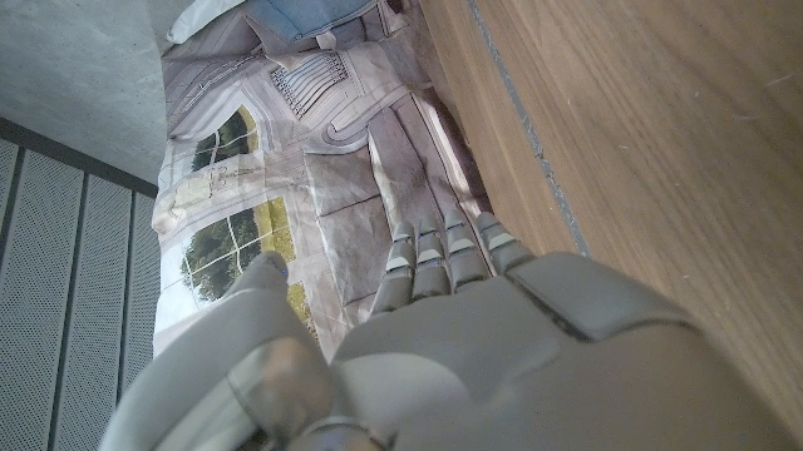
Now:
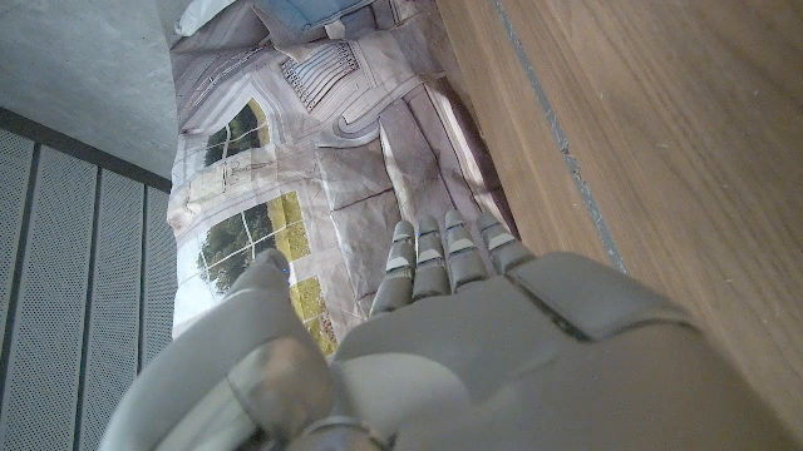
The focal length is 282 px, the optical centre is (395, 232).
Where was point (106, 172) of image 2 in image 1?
[92, 177]
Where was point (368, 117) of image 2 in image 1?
[356, 124]
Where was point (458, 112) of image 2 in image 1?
[444, 121]
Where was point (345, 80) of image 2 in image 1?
[334, 89]
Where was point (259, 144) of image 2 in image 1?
[247, 150]
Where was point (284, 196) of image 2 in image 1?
[270, 201]
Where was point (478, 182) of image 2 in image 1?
[464, 189]
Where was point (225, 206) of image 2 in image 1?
[210, 211]
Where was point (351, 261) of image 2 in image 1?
[337, 267]
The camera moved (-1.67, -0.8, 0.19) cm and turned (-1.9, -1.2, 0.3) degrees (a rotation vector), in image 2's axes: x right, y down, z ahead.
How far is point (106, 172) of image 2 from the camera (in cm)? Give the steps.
Match in image 1: (92, 177)
Lens distortion: small
Without the rotation = (92, 177) rotated by (1.9, 1.2, -0.3) degrees = (102, 170)
Shift in x = 102 - 106 = -4 px, too small to triangulate
Depth ≈ 124.0 cm
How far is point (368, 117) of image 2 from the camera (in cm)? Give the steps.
Match in image 1: (356, 124)
Lens distortion: small, but non-square pixels can throw off triangulation
Depth ≈ 68.0 cm
